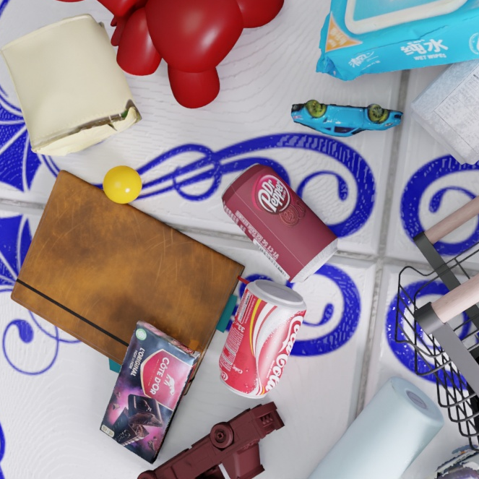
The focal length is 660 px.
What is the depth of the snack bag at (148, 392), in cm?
70.6
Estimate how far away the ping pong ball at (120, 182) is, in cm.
69.8
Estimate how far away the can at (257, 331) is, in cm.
65.7
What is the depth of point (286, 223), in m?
0.61
